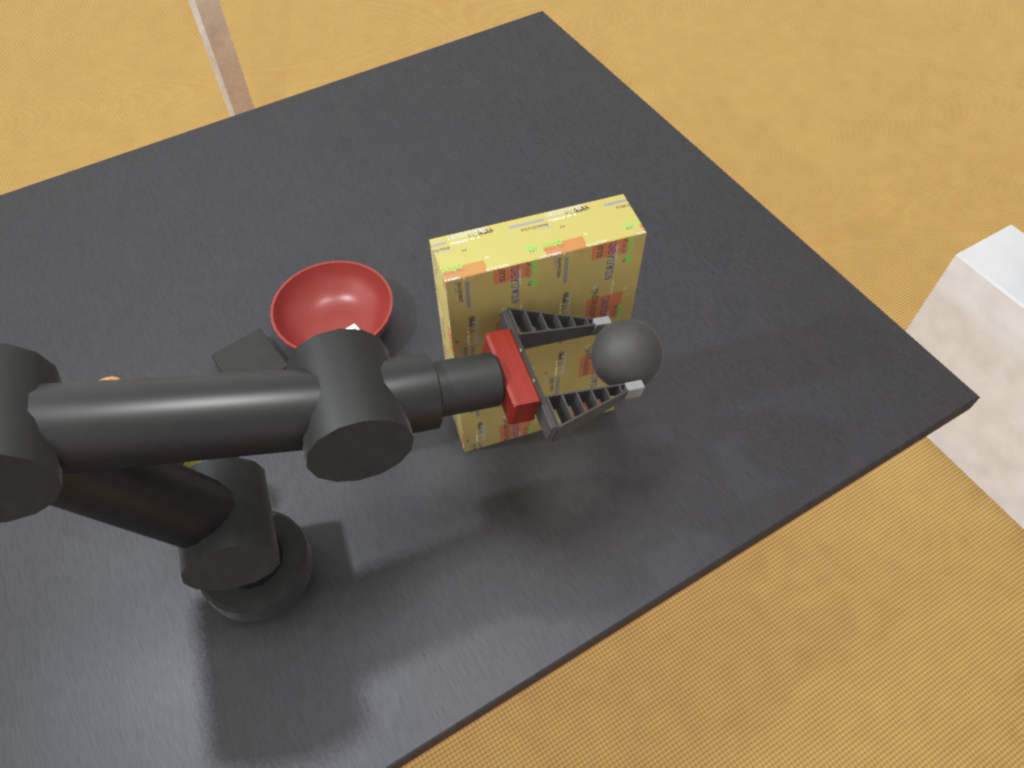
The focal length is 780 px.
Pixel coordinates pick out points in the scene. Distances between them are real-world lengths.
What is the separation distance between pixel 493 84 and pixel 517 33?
0.514 feet

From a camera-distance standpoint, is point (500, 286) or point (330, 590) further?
point (330, 590)

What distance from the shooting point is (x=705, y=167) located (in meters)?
1.19

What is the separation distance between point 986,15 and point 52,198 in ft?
10.94

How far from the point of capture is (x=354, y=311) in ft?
3.36

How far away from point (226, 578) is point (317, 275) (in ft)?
1.45

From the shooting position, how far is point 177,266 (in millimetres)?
1079

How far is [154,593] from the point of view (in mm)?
815

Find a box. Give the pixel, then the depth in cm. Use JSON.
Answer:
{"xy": [541, 278], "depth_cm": 70.2}

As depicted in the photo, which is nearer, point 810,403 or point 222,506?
point 222,506

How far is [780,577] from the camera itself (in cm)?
174.0

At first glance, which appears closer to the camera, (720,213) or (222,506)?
(222,506)

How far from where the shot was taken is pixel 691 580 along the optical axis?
2.722 ft

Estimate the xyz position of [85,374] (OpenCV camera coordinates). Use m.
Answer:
(-0.535, -0.012, 0.976)

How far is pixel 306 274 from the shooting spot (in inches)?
39.79

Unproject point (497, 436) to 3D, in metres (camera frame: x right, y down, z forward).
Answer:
(-0.017, 0.061, 0.902)

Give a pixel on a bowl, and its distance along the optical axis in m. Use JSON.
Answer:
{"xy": [331, 301], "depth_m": 1.031}

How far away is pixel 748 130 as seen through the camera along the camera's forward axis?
8.623ft

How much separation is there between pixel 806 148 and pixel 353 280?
2.05 m
